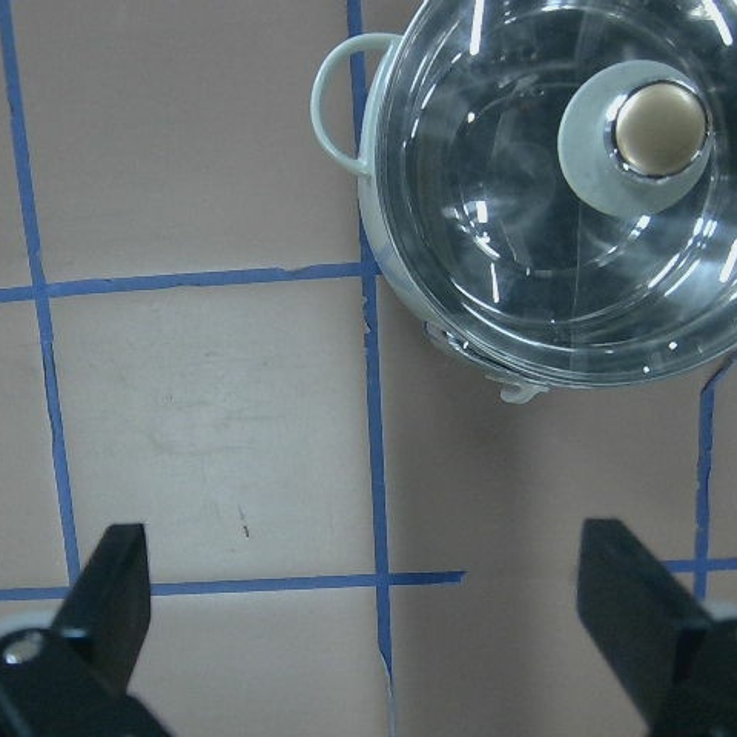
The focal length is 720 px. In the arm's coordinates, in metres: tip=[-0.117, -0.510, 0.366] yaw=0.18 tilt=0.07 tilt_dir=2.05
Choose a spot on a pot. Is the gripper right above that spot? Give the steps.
Pot: at (568, 168)
Spot straight below the gripper: (348, 348)
Gap right in the picture ≈ 0.103 m
Gap up in the picture ≈ 0.102 m
Picture right, in the arm's axes = (cos(yaw), sin(yaw)) = (cos(0.18), sin(0.18)) = (0.984, 0.179)
Picture up, in the arm's axes = (-sin(yaw), cos(yaw)) = (-0.179, 0.984)
Move = gap right × picture right + gap up × picture up = 0.103 × (0.984, 0.179) + 0.102 × (-0.179, 0.984) = (0.083, 0.119) m
New position = tip + move = (-0.117, -0.510) + (0.083, 0.119) = (-0.034, -0.391) m
Distance to move = √(0.083² + 0.119²) = 0.145 m
Lined up (within 0.02 m)? 0.145 ≥ 0.02, so no
